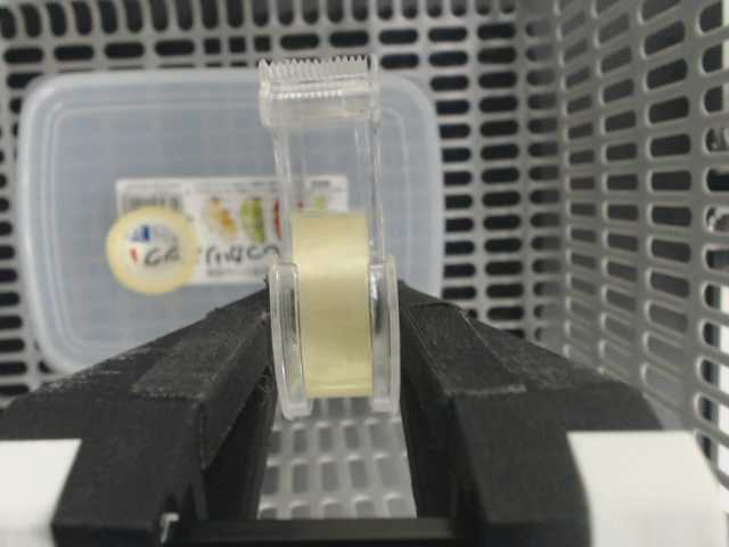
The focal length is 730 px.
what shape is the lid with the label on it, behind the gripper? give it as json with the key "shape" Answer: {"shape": "rounded rectangle"}
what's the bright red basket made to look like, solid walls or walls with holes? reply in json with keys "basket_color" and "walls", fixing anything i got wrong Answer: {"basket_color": "grey, not red", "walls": "with holes"}
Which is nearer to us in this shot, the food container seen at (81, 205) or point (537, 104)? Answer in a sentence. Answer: Between the food container seen at (81, 205) and point (537, 104), the lens is nearest to the food container seen at (81, 205).
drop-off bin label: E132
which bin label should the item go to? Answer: it should go to the bin labelled E132.
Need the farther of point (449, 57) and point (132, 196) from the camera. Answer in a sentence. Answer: Comparing point (449, 57) with point (132, 196), the object at greater depth is point (449, 57).
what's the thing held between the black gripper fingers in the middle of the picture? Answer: a clear tape dispenser
